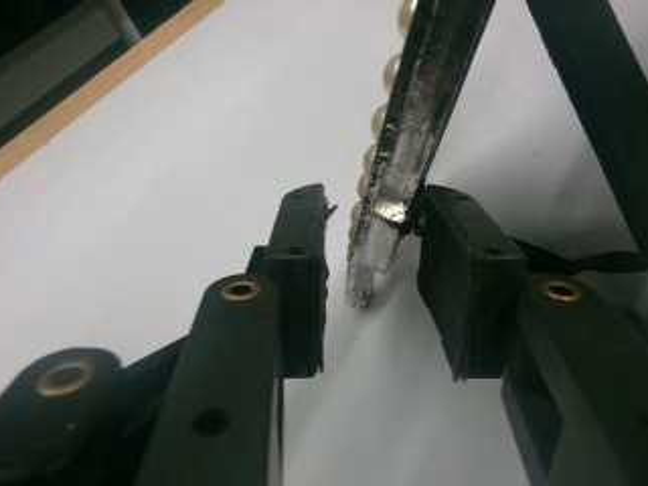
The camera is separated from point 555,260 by 16 cm.
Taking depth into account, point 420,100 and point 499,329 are 5 cm apart.
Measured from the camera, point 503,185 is 19 cm away.
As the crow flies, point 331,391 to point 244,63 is 27 cm.
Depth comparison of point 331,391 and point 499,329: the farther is point 331,391.
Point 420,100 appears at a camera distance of 8 cm.
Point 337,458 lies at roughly 14 cm from the camera.
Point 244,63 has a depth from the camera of 34 cm.
